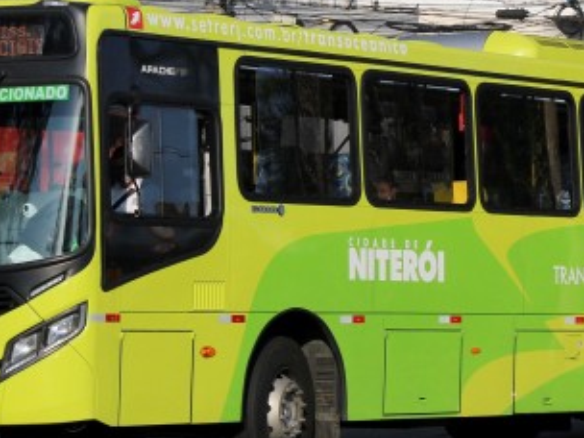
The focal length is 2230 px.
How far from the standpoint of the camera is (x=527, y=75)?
58.1 ft

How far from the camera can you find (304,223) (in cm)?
1544

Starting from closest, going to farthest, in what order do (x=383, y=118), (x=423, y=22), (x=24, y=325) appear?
(x=24, y=325) → (x=383, y=118) → (x=423, y=22)

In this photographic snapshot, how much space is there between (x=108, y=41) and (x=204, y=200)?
4.23 ft

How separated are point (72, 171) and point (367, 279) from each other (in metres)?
2.95

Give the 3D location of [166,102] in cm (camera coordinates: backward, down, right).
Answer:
(-1446, -75, -82)

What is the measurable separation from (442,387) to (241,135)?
109 inches

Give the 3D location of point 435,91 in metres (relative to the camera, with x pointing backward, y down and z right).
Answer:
(-16.74, -0.96, 1.08)

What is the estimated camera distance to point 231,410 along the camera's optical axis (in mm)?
14672

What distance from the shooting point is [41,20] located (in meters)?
14.2

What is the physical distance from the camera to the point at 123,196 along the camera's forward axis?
46.1 ft

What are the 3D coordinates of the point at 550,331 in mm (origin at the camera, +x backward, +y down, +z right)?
(-17718, 896, 2059)

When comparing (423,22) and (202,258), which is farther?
(423,22)

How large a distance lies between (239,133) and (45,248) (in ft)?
6.14

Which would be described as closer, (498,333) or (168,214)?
(168,214)

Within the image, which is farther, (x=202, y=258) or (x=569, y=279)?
(x=569, y=279)

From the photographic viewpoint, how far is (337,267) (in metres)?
15.7

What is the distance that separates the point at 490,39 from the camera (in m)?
18.0

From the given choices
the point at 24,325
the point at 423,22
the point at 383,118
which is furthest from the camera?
the point at 423,22

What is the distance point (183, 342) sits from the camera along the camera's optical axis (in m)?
14.4

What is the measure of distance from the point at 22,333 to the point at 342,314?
9.45ft

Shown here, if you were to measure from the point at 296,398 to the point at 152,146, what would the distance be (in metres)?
2.13

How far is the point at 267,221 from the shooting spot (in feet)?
49.6
